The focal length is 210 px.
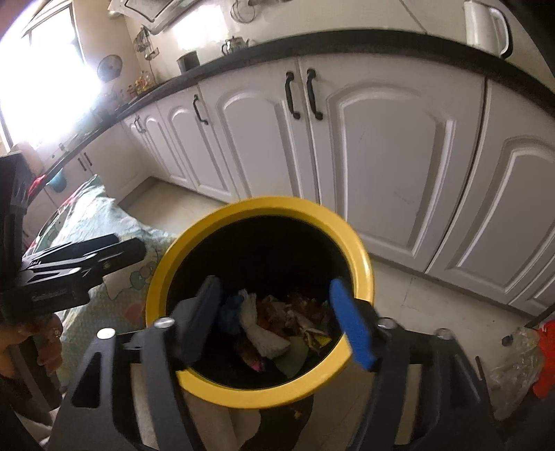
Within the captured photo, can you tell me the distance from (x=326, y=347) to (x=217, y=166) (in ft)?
2.688

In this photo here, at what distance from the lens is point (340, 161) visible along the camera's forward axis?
1.663 ft

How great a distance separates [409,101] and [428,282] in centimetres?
61.3

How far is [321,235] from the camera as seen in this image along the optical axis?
275 millimetres

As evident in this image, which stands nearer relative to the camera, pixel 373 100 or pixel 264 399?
pixel 264 399

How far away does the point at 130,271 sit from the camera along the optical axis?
22.9 cm

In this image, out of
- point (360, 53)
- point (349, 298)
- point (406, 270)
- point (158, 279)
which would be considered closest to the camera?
point (349, 298)

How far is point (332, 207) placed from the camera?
644 millimetres

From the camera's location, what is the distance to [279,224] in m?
0.315

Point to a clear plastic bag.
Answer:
(517, 364)

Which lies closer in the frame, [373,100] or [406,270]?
[373,100]

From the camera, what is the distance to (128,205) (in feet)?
5.045

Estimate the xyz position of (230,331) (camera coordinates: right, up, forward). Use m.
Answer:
(-0.079, -0.180, 0.332)

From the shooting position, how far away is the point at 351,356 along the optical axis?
14.6cm

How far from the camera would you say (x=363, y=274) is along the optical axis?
7.83 inches

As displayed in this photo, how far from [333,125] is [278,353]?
47.7 centimetres

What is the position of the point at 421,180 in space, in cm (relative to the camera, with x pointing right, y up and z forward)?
(32.9, 10.7, 39.2)

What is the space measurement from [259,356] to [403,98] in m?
0.549
